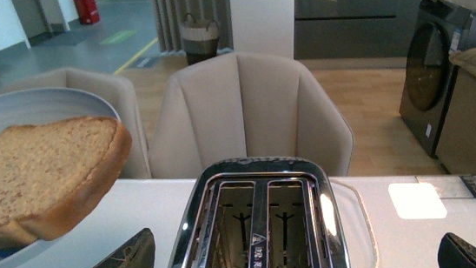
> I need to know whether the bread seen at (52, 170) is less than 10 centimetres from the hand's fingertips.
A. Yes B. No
B.
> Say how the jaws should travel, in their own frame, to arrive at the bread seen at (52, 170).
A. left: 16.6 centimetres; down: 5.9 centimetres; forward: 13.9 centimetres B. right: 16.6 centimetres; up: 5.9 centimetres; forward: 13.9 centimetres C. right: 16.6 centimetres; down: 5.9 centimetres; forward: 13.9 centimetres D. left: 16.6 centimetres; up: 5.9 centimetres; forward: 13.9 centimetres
A.
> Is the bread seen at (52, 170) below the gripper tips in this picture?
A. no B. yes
A.
